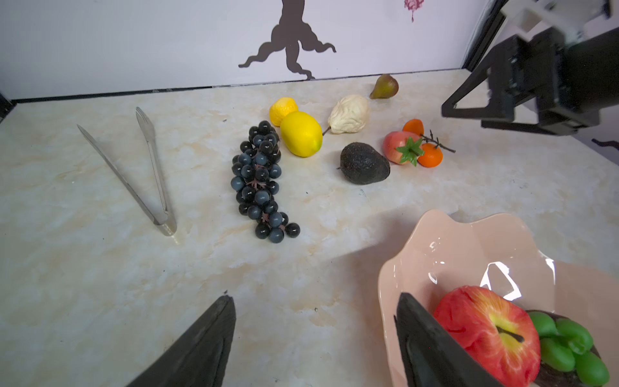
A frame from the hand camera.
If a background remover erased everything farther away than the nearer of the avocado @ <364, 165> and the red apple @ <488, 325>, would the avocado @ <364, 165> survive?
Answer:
No
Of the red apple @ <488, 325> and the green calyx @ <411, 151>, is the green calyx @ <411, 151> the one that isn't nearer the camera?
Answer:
Yes
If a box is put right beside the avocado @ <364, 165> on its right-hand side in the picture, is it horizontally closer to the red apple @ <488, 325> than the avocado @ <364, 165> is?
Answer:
Yes
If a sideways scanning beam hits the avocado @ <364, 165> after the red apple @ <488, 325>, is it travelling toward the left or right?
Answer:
Left
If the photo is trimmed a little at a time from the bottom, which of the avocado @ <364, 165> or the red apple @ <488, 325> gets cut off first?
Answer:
The red apple
